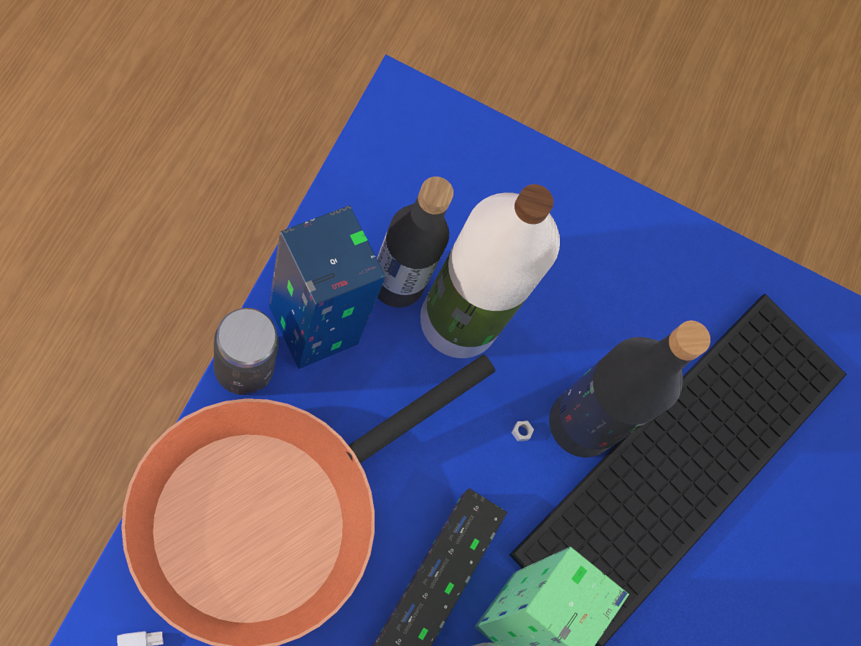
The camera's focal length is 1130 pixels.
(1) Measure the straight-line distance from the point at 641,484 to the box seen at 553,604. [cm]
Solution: Roughly 28.0 centimetres.
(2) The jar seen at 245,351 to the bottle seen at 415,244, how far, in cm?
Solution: Approximately 19.1 centimetres.
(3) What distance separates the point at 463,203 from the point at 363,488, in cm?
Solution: Roughly 35.9 centimetres.
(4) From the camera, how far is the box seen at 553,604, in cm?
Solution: 95.9 centimetres.
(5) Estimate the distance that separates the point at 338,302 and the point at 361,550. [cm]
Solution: Straight line: 25.4 centimetres.
